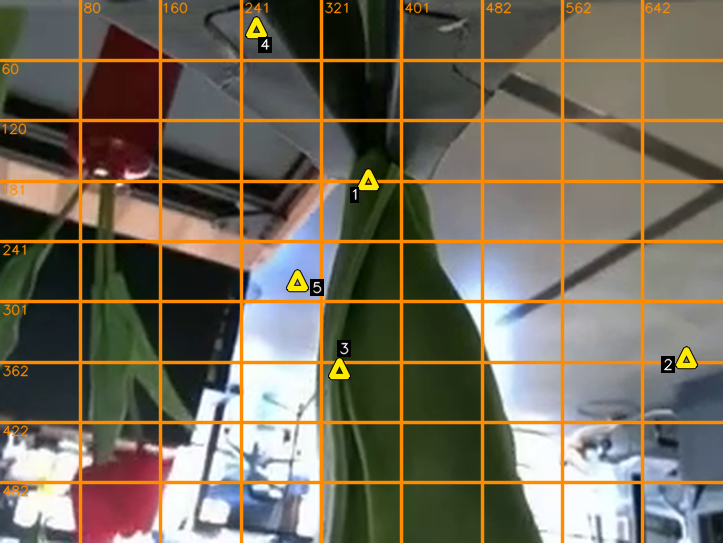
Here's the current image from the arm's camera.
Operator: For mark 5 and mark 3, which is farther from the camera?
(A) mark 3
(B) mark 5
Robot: B
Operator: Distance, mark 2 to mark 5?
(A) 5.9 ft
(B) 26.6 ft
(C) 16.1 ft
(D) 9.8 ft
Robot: A
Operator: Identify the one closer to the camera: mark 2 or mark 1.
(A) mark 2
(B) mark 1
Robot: B
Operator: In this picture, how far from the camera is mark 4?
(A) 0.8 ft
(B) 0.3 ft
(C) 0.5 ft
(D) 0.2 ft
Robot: D
